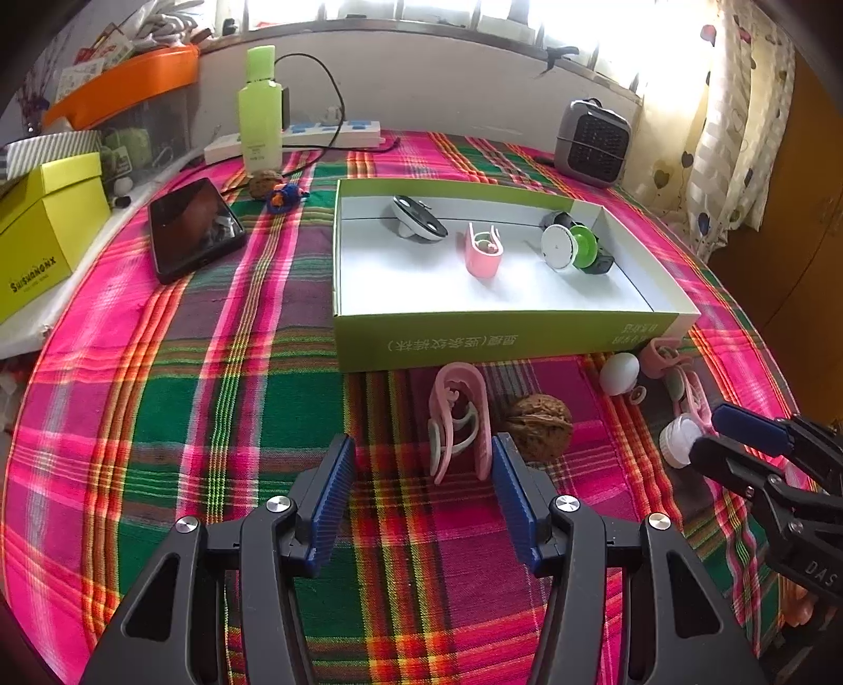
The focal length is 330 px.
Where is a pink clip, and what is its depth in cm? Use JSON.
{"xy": [484, 251], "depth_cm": 20.7}
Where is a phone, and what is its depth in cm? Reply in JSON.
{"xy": [192, 229], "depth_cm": 19.6}
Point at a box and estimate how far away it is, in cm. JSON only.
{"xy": [500, 342], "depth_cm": 14.6}
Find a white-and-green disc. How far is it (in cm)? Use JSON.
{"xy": [571, 246], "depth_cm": 19.9}
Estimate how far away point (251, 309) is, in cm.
16.5
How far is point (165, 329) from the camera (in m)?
0.149
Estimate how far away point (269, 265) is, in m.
0.188
